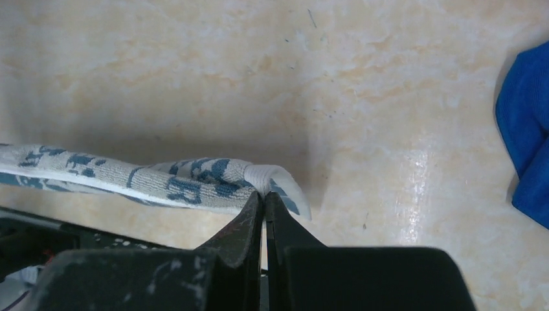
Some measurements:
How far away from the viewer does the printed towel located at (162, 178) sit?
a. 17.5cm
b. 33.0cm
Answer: a
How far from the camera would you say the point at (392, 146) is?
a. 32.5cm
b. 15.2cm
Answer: a
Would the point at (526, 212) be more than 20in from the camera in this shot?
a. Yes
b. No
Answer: b
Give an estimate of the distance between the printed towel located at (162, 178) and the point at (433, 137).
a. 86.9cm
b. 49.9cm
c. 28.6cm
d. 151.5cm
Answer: c
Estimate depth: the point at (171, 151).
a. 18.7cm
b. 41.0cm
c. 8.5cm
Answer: b
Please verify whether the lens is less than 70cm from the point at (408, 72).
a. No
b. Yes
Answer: b
